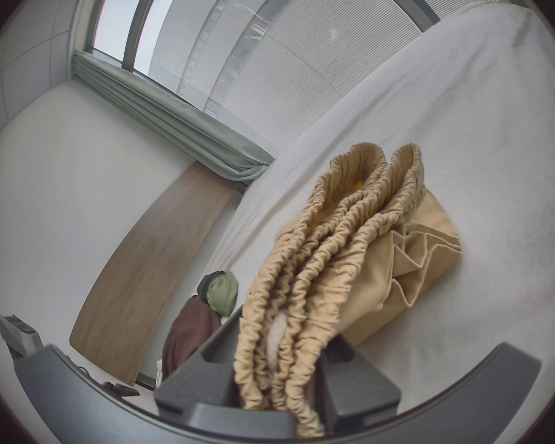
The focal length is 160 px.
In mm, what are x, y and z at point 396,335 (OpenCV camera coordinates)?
(89, 86, 92)

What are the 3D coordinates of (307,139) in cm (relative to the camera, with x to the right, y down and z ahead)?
(13.7, -37.7, 69.7)

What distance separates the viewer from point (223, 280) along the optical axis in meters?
0.392

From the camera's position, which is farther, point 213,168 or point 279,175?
point 213,168

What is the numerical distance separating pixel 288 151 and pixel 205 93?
2.485 ft

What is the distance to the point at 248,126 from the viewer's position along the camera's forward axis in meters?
1.045

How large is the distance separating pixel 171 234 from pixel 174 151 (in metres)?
0.698

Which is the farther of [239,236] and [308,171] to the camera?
[239,236]

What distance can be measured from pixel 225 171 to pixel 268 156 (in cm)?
33.2

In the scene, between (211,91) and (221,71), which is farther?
(211,91)

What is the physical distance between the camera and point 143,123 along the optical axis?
97.8 cm

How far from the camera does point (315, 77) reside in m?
0.719

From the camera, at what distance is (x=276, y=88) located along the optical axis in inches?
32.09

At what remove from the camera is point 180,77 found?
83.4cm

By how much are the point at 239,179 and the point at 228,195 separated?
0.147 meters

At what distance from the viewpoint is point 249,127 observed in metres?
1.049

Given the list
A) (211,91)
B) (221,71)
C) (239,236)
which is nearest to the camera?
(239,236)

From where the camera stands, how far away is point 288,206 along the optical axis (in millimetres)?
404

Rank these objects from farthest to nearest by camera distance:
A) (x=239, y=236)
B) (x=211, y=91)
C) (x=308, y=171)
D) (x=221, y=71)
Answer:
1. (x=211, y=91)
2. (x=221, y=71)
3. (x=239, y=236)
4. (x=308, y=171)

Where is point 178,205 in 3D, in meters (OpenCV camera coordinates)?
(-0.625, -0.100, 0.938)

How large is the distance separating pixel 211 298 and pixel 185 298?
0.559 m

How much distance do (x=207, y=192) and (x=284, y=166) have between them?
2.123ft

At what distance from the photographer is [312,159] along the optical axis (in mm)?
460
